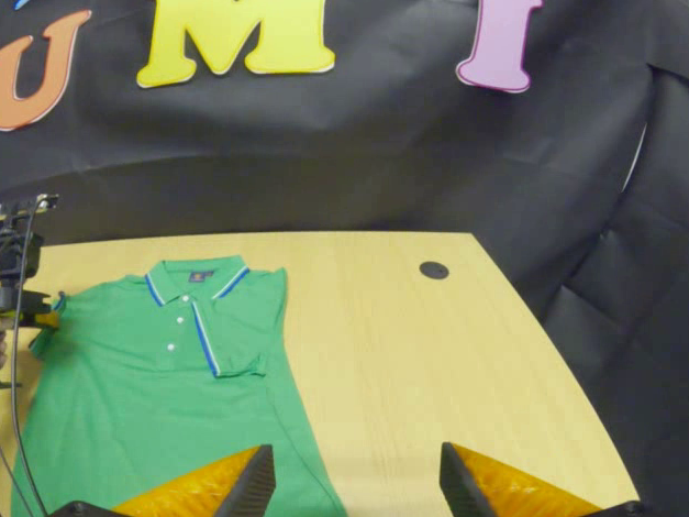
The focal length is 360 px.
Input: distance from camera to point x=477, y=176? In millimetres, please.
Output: It's roughly 676 millimetres from the lens.
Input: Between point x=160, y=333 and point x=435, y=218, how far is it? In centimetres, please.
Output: Somewhere around 57.9 centimetres.
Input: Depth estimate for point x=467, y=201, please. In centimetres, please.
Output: Around 71.1 centimetres.
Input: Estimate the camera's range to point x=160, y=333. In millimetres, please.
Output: It's 437 millimetres away.
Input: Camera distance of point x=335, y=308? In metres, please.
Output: Maybe 0.510 metres.
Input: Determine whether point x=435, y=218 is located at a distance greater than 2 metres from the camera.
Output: nope
